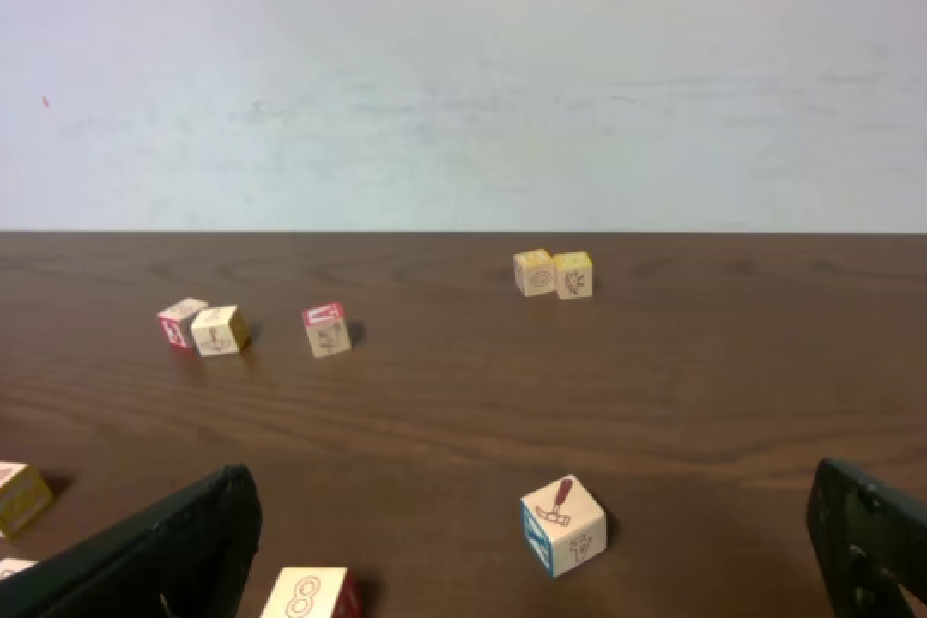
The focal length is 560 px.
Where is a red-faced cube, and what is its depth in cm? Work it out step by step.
Pixel: (177, 316)
Opposite edges: (172, 344), (186, 298)
Span in the image = √((186 - 172)² + (344 - 298)²) = 48 px
True span ≈ 3.9 cm
Depth = focal length × true span / span in the image = 560 × 3.9 / 48 = 45.5 cm
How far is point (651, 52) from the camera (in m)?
0.491
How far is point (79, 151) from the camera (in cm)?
66.0
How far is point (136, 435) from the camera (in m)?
0.369
